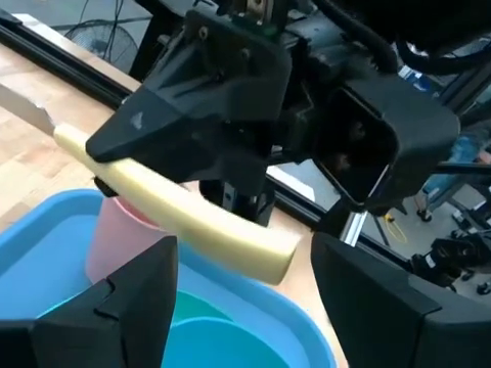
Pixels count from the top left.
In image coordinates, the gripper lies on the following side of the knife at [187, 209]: right.
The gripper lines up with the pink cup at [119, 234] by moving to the left.
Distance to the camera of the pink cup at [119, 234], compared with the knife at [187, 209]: farther.
